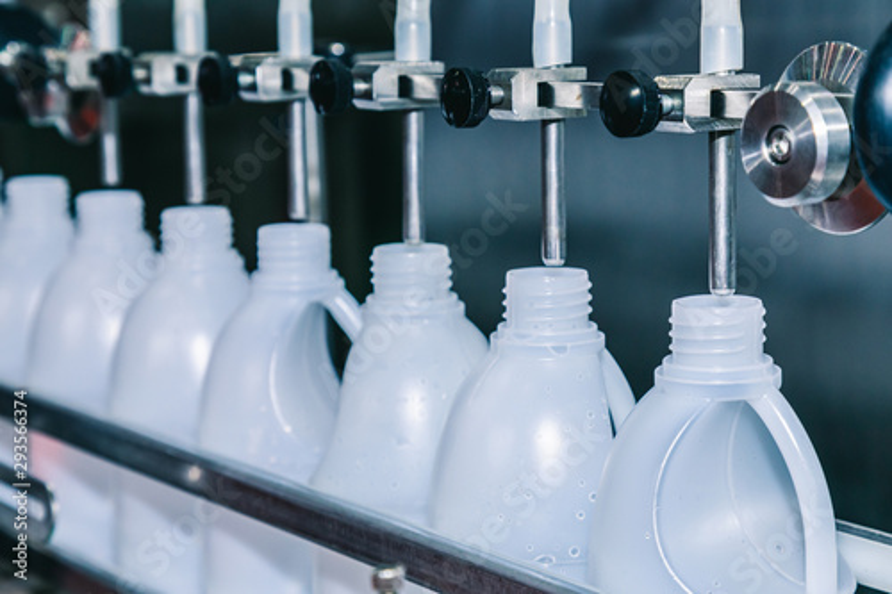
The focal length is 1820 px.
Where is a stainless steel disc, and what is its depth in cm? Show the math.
Location: (853, 188)
Endpoints: (828, 41), (848, 234)
Size in pixels = √((848 - 828)² + (234 - 41)²) = 194 px
Physical size ≈ 7.5 cm
Distance = focal length × physical size / size in pixels = 1820 × 7.5 / 194 = 70.4 cm
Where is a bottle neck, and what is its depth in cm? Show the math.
Location: (718, 341)
Endpoints: (671, 345), (764, 338)
Size in pixels = √((764 - 671)² + (345 - 338)²) = 93 px
Physical size ≈ 3.7 cm
Distance = focal length × physical size / size in pixels = 1820 × 3.7 / 93 = 72.4 cm
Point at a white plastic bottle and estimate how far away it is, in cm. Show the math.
Location: (88, 359)
Endpoints: (70, 552), (106, 191)
Size in pixels = √((106 - 70)² + (552 - 191)²) = 363 px
Physical size ≈ 20.9 cm
Distance = focal length × physical size / size in pixels = 1820 × 20.9 / 363 = 104.8 cm
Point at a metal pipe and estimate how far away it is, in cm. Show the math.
Location: (723, 213)
Endpoints: (723, 132), (723, 295)
Size in pixels = 295 - 132 = 163 px
Physical size ≈ 6.9 cm
Distance = focal length × physical size / size in pixels = 1820 × 6.9 / 163 = 77.0 cm
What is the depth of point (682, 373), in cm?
72.7
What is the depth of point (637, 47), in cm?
91.3
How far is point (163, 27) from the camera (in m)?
1.31
